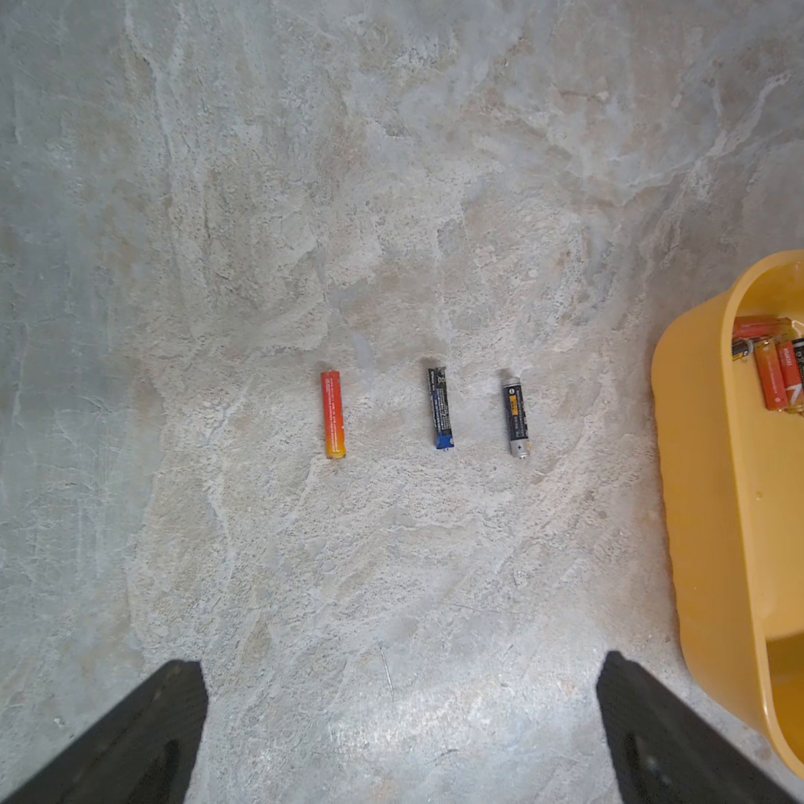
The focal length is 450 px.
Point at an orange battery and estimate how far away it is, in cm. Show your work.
Location: (336, 442)
Edges: (330, 371), (336, 458)
Size in pixels = √((336 - 330)² + (458 - 371)²) = 87 px
Actual size ≈ 4.2 cm
Depth = focal length × actual size / size in pixels = 450 × 4.2 / 87 = 21.7 cm
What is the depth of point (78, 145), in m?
0.224
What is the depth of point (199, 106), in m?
0.236
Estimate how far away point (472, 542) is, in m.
0.249
